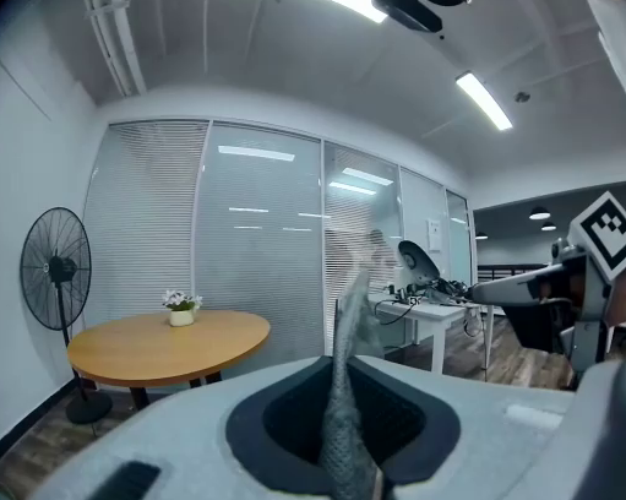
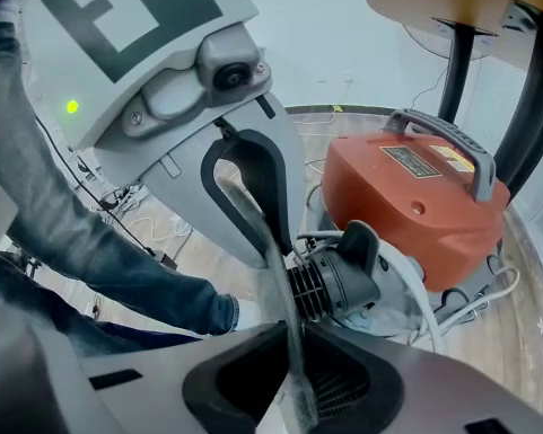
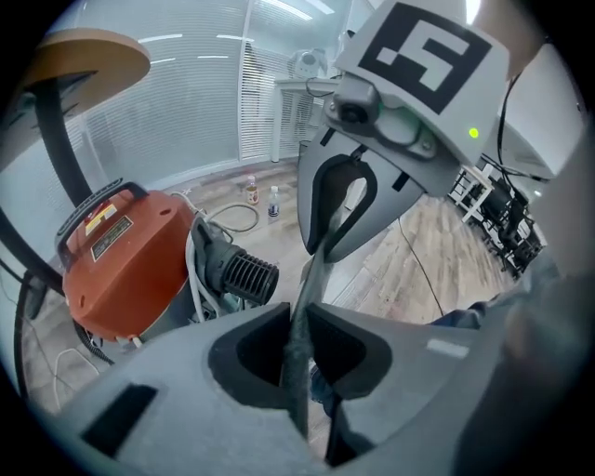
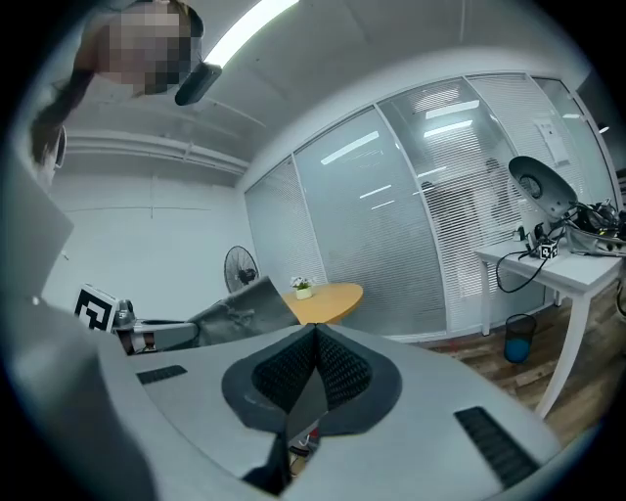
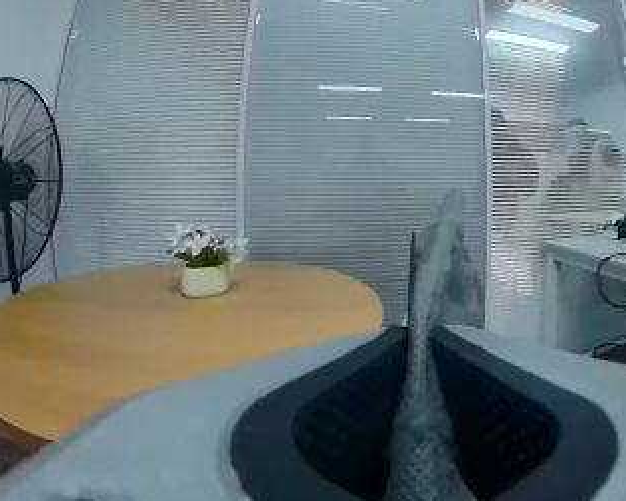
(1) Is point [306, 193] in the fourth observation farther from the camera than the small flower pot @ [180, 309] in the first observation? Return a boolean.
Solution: True
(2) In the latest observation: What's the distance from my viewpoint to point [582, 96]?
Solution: 1.03 meters
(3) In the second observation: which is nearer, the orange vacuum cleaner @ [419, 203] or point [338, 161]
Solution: The orange vacuum cleaner @ [419, 203]
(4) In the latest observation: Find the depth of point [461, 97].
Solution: 1.12 meters
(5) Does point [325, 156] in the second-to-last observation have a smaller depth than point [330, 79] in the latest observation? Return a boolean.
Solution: False
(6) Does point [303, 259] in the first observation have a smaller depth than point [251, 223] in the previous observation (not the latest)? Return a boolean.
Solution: True
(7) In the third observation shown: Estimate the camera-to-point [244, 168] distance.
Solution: 1.15 meters
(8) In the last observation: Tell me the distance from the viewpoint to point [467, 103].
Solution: 1.13 meters
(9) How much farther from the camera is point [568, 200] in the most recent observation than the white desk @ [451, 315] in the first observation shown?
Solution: 0.29 meters
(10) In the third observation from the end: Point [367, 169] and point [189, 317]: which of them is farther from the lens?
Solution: Point [189, 317]
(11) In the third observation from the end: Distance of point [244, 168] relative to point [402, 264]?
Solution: 1.40 meters
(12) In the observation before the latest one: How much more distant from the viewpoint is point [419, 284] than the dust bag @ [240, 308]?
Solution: 0.87 meters
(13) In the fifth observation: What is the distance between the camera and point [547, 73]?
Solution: 1.04 meters
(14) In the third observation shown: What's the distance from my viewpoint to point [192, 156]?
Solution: 0.85 meters
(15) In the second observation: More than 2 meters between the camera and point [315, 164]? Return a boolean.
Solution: False
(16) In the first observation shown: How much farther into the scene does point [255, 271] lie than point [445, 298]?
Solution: 0.44 meters
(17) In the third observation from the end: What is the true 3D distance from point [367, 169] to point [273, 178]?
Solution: 1.10 meters
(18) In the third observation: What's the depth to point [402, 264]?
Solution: 0.70 meters
